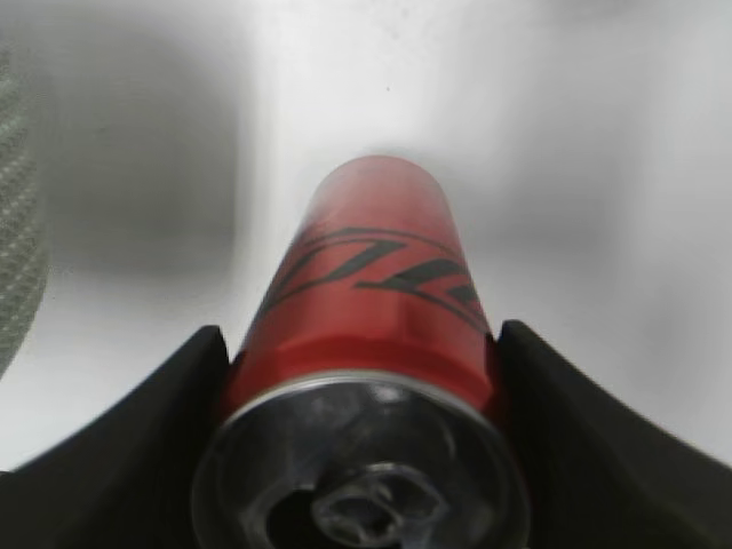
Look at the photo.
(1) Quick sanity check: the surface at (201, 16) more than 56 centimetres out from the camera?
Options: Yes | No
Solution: No
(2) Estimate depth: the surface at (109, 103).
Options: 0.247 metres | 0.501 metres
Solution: 0.247 metres
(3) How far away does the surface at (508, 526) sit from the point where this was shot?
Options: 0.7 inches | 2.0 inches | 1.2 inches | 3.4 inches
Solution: 3.4 inches
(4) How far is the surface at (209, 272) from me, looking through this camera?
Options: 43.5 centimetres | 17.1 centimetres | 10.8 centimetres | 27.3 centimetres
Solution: 27.3 centimetres
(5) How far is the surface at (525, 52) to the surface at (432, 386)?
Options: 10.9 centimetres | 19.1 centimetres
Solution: 19.1 centimetres
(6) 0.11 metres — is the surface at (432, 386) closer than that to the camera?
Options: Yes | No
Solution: Yes
